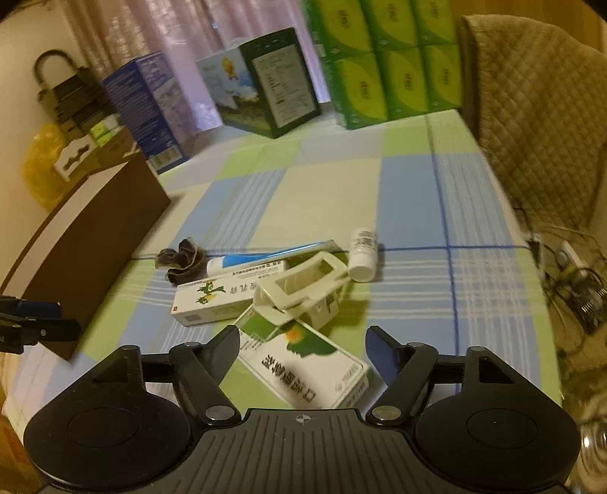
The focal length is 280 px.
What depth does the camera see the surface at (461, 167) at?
32.2 centimeters.
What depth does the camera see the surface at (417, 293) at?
23.6 centimeters.
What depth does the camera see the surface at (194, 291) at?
28.0 centimeters.
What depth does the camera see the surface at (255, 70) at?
41.1 centimeters.
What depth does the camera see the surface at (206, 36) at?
108.2 centimeters.
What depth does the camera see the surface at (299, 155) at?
44.5 centimeters.
